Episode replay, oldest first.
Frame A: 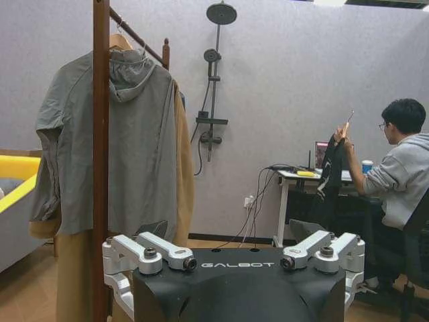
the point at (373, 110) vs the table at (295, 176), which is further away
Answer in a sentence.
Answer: The point at (373, 110) is the more distant one.
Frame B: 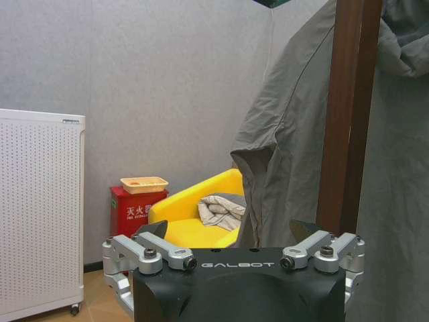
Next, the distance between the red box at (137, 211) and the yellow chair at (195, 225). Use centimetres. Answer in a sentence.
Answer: The distance is about 37 centimetres.
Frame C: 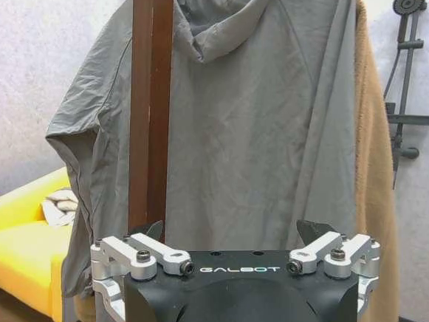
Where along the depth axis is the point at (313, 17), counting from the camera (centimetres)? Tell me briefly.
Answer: Maybe 32 centimetres.
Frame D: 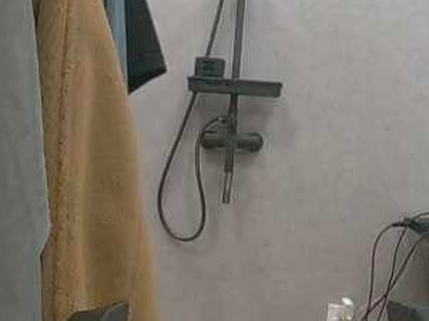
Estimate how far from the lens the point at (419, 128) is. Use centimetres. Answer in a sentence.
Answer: It's roughly 157 centimetres from the lens.
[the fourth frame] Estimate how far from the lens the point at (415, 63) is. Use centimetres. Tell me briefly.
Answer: Close to 155 centimetres.
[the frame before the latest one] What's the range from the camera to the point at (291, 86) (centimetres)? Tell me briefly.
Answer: About 33 centimetres from the camera.
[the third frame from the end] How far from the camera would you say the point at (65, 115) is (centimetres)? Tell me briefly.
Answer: Roughly 115 centimetres.
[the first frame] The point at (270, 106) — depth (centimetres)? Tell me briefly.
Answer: 209 centimetres, roughly.
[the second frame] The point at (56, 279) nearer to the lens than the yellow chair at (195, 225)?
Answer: Yep.
